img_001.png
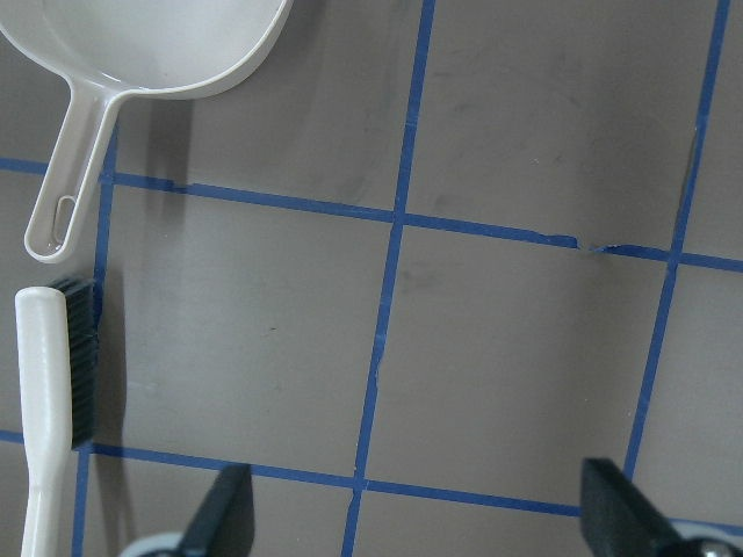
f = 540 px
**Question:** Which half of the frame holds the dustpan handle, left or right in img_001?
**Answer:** left

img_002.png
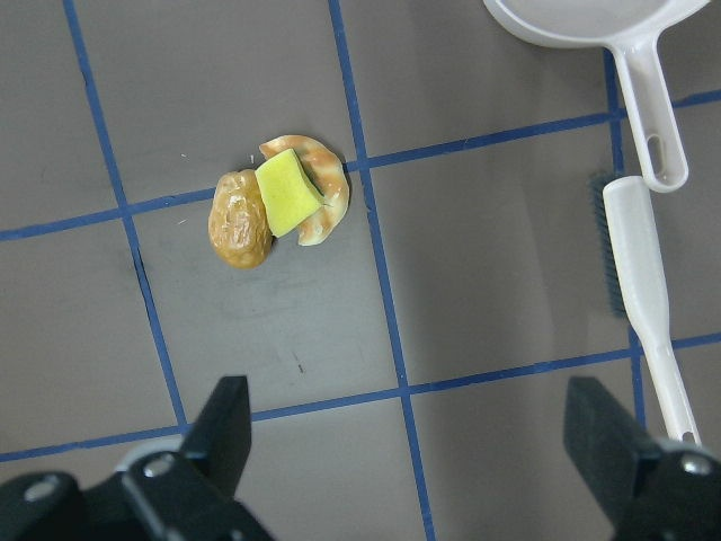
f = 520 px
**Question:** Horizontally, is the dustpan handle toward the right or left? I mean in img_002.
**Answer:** right

